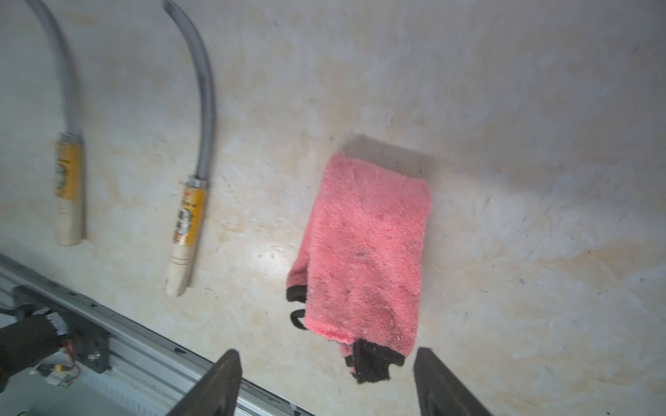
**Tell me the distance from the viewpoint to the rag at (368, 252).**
163 mm.

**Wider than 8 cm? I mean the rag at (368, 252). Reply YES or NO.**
YES.

